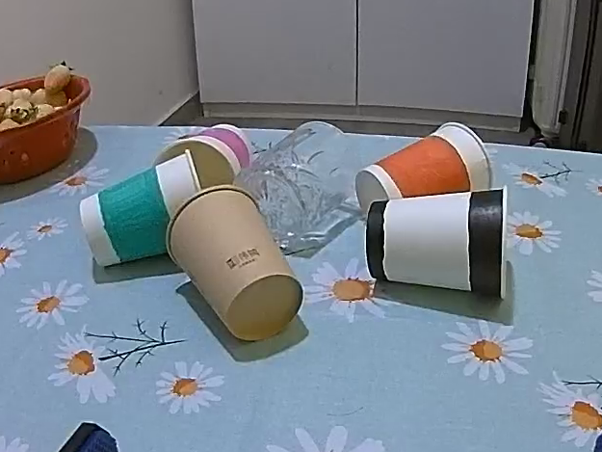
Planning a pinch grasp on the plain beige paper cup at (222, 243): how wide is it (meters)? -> 0.055 m
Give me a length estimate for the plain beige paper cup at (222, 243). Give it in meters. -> 0.102 m
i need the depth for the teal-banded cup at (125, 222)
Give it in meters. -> 0.397 m
